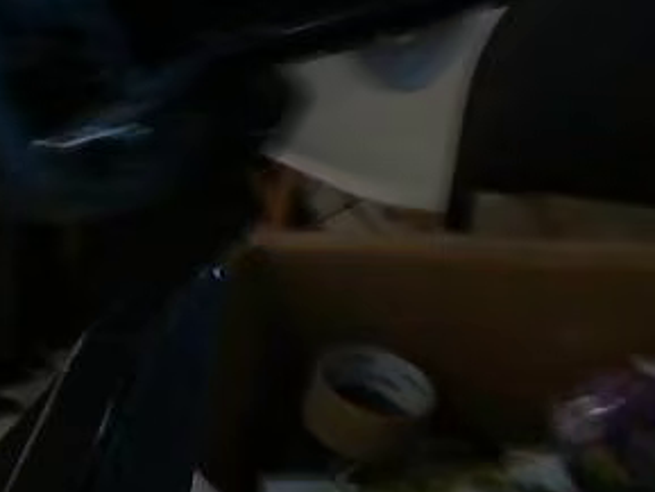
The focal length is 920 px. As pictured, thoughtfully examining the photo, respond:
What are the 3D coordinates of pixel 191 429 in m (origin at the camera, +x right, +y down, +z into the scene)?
(-0.014, 0.018, 0.098)

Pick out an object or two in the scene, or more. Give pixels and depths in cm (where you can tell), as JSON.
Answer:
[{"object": "cardboard box", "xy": [608, 311]}, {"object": "tape roll", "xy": [363, 402], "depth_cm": 49.6}]

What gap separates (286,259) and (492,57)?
0.18 metres

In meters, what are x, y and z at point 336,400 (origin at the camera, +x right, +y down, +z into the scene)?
(0.005, 0.077, 0.482)

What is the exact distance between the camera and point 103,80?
141 millimetres

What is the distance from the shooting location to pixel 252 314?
501 mm

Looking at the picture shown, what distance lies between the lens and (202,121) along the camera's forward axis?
147 mm

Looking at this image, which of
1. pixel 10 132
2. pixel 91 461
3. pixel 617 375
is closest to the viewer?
pixel 91 461

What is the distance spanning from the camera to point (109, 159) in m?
0.15

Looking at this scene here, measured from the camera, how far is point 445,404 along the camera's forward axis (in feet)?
1.72

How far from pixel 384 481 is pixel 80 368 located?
0.34 m

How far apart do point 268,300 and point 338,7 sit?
0.39 metres

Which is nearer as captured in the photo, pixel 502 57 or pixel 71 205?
pixel 71 205

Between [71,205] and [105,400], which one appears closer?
[105,400]

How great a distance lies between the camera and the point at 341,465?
0.48 meters

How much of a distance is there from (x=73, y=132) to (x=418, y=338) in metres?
0.39

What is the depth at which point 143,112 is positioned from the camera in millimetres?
144

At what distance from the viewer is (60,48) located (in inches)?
5.39
